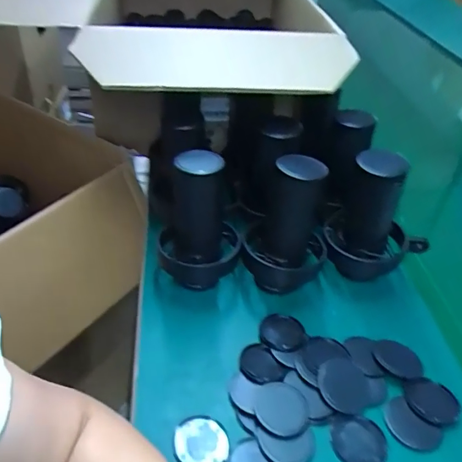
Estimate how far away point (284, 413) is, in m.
0.41
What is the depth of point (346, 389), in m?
0.43
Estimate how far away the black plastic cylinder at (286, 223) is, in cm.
49.7
